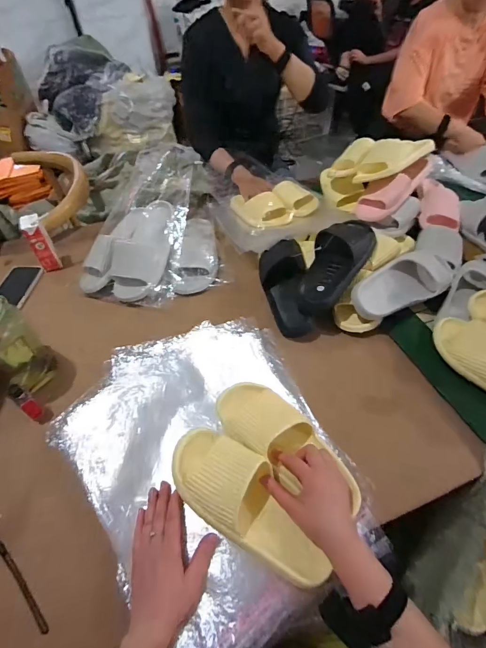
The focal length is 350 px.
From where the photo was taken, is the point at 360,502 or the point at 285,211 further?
the point at 285,211

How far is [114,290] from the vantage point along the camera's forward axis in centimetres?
82.4

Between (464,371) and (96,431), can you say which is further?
(464,371)

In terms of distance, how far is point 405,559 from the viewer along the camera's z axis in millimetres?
650

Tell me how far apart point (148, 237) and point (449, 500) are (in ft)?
2.649

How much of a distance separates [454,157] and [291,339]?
3.417 feet

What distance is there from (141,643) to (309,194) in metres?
1.006

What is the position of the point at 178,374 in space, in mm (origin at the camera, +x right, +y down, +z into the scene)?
(-117, 90, 628)

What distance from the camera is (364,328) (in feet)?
2.416

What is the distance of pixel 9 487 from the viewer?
0.574m

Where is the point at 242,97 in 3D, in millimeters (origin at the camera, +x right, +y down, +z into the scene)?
(-1, -740, 1135)

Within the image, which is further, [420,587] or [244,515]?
[420,587]

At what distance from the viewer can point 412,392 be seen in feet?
2.214

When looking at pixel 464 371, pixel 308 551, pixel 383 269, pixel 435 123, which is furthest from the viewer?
pixel 435 123

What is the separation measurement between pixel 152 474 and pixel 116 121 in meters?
2.577

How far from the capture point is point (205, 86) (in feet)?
3.813

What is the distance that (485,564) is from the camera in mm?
643

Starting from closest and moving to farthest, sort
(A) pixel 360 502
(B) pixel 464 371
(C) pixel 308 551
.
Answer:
(C) pixel 308 551 < (A) pixel 360 502 < (B) pixel 464 371

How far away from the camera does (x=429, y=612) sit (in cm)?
60.8

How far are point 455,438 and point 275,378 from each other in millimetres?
328

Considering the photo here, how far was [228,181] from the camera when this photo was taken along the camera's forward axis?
108.3 cm

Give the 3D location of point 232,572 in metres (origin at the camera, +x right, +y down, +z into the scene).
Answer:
(-0.013, 0.328, 0.461)

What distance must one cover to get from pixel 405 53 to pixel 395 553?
1584 mm
